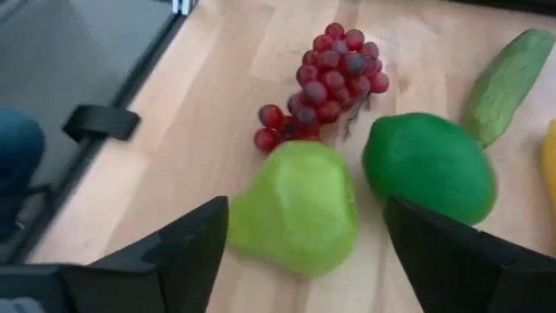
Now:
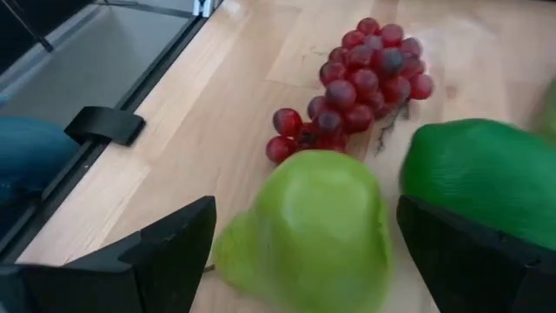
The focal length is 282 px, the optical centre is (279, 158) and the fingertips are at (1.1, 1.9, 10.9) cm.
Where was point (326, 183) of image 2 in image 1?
[309, 167]
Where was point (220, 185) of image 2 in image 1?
[215, 172]
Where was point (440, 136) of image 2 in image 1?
[391, 127]
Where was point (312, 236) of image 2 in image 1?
[301, 210]
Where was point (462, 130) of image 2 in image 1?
[407, 122]
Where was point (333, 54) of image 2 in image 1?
[306, 56]
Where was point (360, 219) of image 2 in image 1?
[335, 194]
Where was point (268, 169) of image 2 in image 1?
[258, 157]
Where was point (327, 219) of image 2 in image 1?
[311, 196]
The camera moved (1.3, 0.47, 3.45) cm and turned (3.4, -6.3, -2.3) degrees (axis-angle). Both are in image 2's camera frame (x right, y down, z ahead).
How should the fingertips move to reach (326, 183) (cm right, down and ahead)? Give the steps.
Match in image 1: (309, 167)
Lens distortion: small
Without the rotation = (309, 167) rotated by (-3.4, 6.3, 2.3) degrees = (340, 186)
Shift in x = 340 - 326 = 14 px
Pixels from centre = 340 - 279 = 61 px
Depth = (focal length × move right - pixels from centre × move ahead) / shift = (282 × 1.3 - 61 × 3.45) / 14 = (366.6 - 210.45) / 14 = 156.15 / 14 = 11.2 cm
Right of the camera = (x - centre x) × depth / focal length = (326 - 279) × 11.2 / 282 = 1.9 cm
Down from the camera = (y - centre y) × depth / focal length = (183 - 158) × 11.2 / 282 = 1.0 cm
Offset = (right, down, depth) - fingertips = (1.9, 1.0, 11.2) - (1.1, 1.9, 10.9) = (0.8, -0.9, 0.3) cm
Is that point where the fingertips would close? maybe
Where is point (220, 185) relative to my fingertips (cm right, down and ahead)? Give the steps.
Match in image 1: (215, 172)
Lens distortion: small
Without the rotation = (215, 172) rotated by (-3.4, 6.3, 2.3) degrees = (246, 187)
Shift in x = 246 - 220 = 26 px
Pixels from centre = 246 - 279 = -33 px
Depth = (focal length × move right - pixels from centre × move ahead) / shift = (282 × 1.3 - (-33) × 3.45) / 26 = (366.6 - (-113.85)) / 26 = 480.45 / 26 = 18.5 cm
Right of the camera = (x - centre x) × depth / focal length = (220 - 279) × 18.5 / 282 = -3.9 cm
Down from the camera = (y - centre y) × depth / focal length = (185 - 158) × 18.5 / 282 = 1.8 cm
Offset = (right, down, depth) - fingertips = (-3.9, 1.8, 18.5) - (1.1, 1.9, 10.9) = (-5.0, -0.1, 7.6) cm
Is that point where the fingertips would close? no
